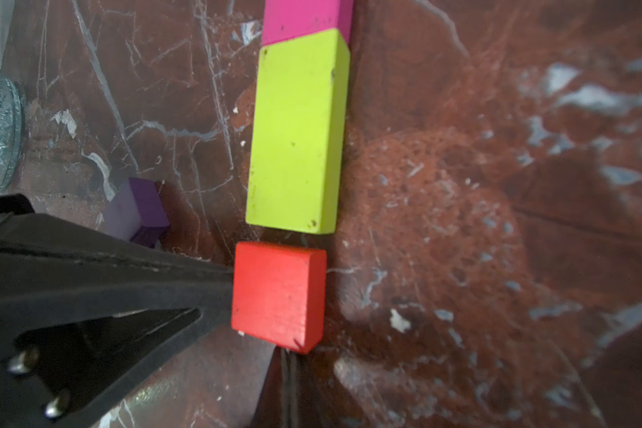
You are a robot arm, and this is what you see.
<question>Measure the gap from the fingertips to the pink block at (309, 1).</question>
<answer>4.5 inches</answer>
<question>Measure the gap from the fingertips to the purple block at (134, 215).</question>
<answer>3.7 inches</answer>
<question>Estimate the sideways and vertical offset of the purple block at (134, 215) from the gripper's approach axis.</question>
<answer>left by 3.0 inches, up by 1.0 inches</answer>
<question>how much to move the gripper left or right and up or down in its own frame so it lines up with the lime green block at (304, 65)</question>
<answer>right by 0.2 inches, up by 3.5 inches</answer>
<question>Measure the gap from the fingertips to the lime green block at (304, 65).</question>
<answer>3.7 inches</answer>
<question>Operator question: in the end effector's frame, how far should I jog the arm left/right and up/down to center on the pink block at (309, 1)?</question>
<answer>right by 0.2 inches, up by 4.2 inches</answer>
